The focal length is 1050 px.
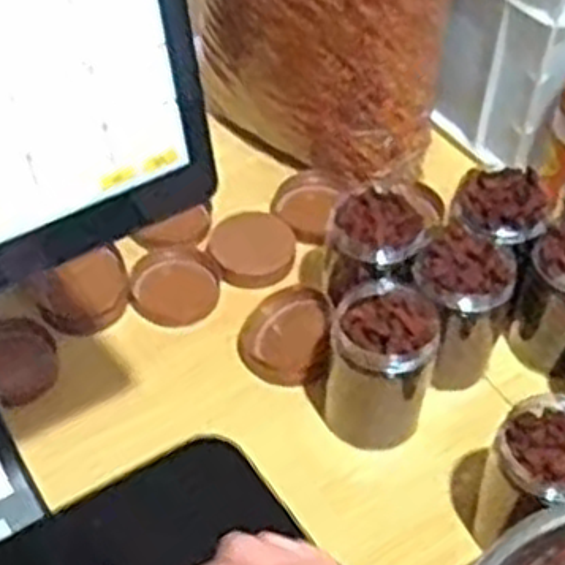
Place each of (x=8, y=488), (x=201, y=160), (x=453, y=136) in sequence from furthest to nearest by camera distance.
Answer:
(x=453, y=136) > (x=8, y=488) > (x=201, y=160)

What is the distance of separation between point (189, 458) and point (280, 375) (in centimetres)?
13.5

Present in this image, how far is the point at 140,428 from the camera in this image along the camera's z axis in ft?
2.713

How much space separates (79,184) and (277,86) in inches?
18.26

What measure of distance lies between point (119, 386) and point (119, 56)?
1.353 ft

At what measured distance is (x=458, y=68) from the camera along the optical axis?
3.350ft

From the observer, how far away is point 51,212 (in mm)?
531

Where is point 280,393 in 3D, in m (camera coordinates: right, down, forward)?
(-0.002, 0.092, 0.869)

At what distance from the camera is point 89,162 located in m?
0.539

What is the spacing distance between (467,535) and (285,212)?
0.356 metres

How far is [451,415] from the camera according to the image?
0.891 m

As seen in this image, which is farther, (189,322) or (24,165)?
(189,322)

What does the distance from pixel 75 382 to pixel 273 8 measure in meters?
0.365

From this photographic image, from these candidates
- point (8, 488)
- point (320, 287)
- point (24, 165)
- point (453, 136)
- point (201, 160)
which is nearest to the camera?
point (24, 165)

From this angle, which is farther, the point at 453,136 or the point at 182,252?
the point at 453,136

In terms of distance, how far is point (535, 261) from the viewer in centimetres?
84.9

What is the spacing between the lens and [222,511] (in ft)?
2.537

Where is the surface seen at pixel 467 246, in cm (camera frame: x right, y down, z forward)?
(14.5, -2.8, 82.5)

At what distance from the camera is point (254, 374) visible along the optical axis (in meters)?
0.880

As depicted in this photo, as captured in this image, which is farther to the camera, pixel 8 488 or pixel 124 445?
pixel 124 445

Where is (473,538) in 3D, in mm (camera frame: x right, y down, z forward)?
(146, 195, 794)

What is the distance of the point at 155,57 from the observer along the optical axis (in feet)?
1.754

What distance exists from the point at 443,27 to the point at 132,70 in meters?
0.500
